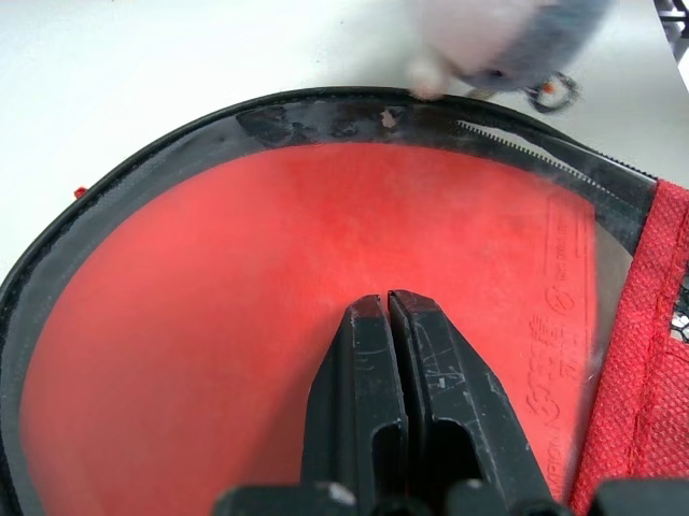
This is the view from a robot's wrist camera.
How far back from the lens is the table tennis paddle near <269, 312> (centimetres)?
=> I'd estimate 10.7 cm.
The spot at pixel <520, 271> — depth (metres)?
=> Its depth is about 0.116 m.
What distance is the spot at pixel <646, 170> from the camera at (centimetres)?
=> About 14.6 cm from the camera.
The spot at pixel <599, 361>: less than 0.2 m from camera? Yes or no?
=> Yes
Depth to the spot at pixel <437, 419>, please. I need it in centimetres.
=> I'd say 6.1 cm.
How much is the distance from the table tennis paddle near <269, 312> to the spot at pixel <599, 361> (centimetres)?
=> Roughly 8.1 cm.
